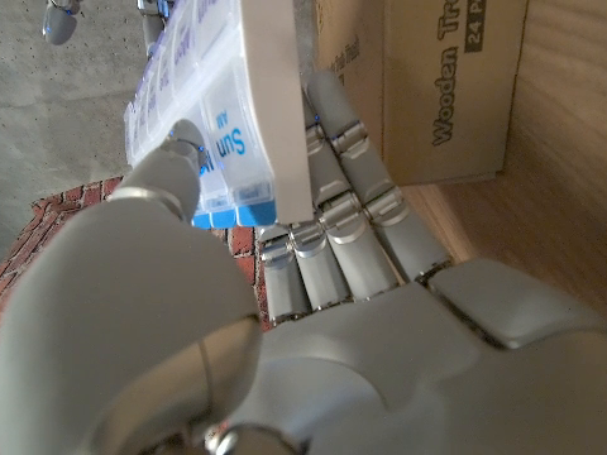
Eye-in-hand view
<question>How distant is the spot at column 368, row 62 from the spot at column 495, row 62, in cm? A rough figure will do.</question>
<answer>roughly 6 cm</answer>
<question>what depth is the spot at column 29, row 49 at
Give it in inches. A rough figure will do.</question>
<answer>Close to 28 in.</answer>
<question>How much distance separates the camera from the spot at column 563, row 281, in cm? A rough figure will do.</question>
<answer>I'd estimate 13 cm.</answer>
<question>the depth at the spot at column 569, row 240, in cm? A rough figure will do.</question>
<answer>I'd estimate 13 cm.</answer>
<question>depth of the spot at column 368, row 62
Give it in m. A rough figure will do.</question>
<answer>The depth is 0.16 m.</answer>
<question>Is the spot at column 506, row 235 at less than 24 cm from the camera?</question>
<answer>yep</answer>
